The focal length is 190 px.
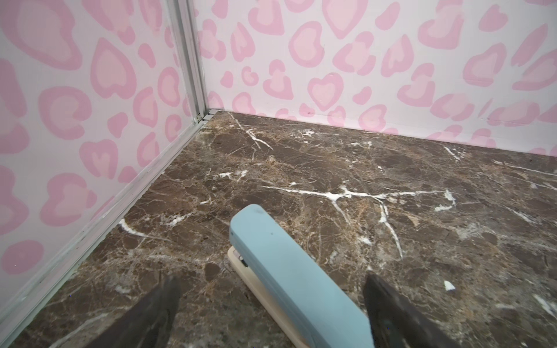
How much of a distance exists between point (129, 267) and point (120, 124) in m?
0.219

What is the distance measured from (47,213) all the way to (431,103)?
63.6cm

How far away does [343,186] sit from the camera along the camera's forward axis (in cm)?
28.9

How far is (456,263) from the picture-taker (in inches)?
8.34

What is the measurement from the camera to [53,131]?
8.94 inches

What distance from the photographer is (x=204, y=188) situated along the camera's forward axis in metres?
0.277

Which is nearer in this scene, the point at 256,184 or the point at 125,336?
the point at 125,336

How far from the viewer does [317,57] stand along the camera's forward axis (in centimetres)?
38.6

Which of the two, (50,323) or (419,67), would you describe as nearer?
(50,323)

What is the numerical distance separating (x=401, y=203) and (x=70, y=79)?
45.1 cm

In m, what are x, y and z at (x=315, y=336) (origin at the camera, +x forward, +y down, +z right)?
(0.123, 0.096, 0.028)

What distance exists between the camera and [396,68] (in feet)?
1.212

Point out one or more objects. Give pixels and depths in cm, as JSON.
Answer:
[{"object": "pale-blue stapler", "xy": [301, 286], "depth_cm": 13.5}]

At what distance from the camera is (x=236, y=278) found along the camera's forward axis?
0.631 feet

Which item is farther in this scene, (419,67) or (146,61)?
(419,67)

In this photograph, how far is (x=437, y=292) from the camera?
19.0cm

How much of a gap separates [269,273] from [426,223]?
227mm

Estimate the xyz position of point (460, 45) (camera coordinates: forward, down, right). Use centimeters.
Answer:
(33.2, -20.4, 32.4)
